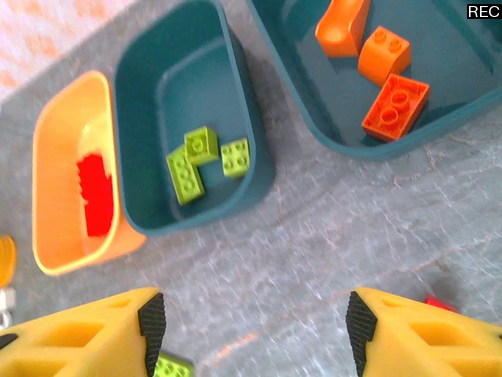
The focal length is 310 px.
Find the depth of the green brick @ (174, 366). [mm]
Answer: 319
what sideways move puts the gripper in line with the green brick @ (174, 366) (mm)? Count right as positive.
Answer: -84
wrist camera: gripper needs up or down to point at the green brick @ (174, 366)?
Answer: down
